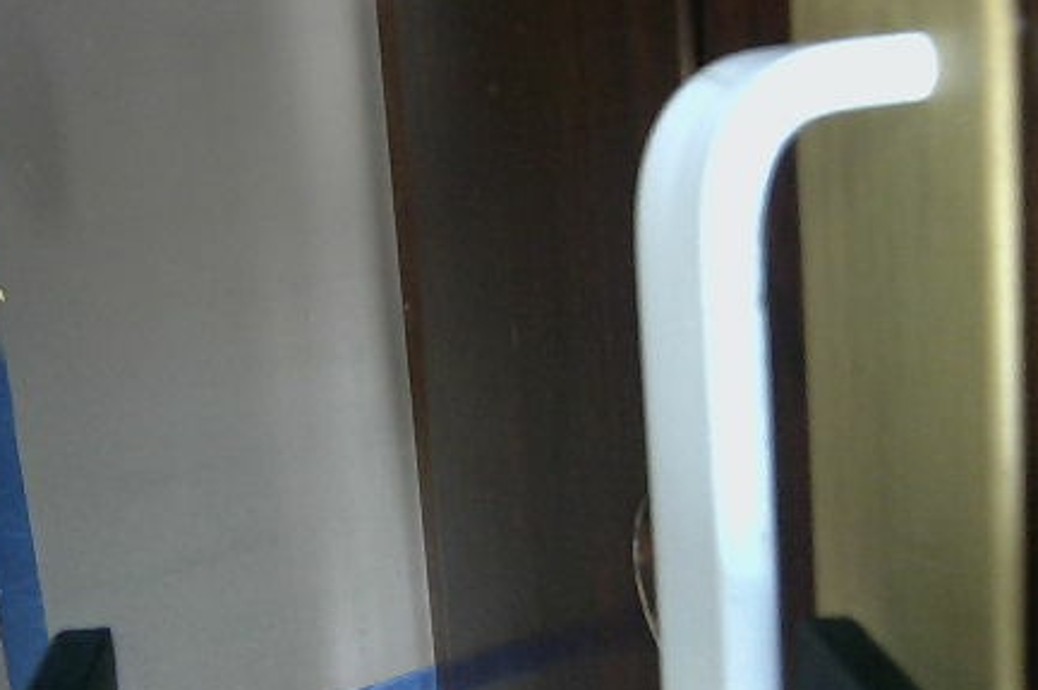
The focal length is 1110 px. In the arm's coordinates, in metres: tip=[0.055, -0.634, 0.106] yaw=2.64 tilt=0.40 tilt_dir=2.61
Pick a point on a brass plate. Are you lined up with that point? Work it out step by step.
Brass plate: at (907, 269)
Going straight down, the gripper lands at: (226, 436)
Error right in the image: about 0.038 m
Error up in the image: about 0.057 m
Image right, in the arm's axes = (cos(yaw), sin(yaw)) = (cos(2.64), sin(2.64)) = (-0.877, 0.481)
Image up, in the arm's axes = (-sin(yaw), cos(yaw)) = (-0.481, -0.877)
Move = error right * image right + error up * image up = 0.038 * (-0.877, 0.481) + 0.057 * (-0.481, -0.877) = (-0.061, -0.032) m
New position = tip + move = (0.055, -0.634) + (-0.061, -0.032) = (-0.006, -0.666) m
Distance to move = sqrt((-0.061)^2 + (-0.032)^2) = 0.069 m
Lined up (within 0.02 m)? 0.069 >= 0.02, so no
